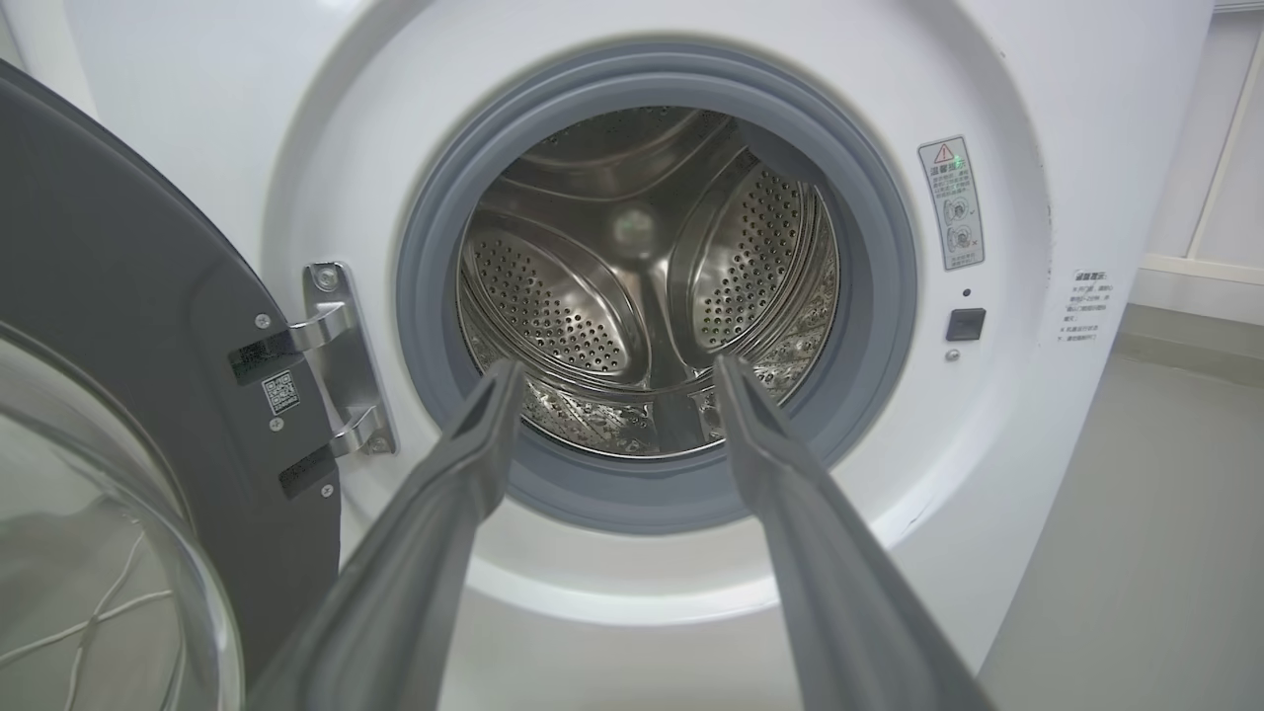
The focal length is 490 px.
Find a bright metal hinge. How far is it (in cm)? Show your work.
Position in the image: (336, 347)
Edge pixels: (311, 265), (360, 450)
Size in pixels = sqrt((360 - 311)^2 + (450 - 265)^2) = 191 px
Actual size: about 12.4 cm
Distance = focal length * actual size / size in pixels = 490 * 12.4 / 191 = 31.8 cm
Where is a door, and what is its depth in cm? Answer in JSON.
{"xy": [119, 326], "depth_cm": 20.0}
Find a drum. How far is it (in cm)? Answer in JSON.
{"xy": [583, 297], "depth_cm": 72.1}
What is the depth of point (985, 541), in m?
0.38
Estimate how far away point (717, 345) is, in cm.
74.1
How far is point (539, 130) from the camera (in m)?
0.27
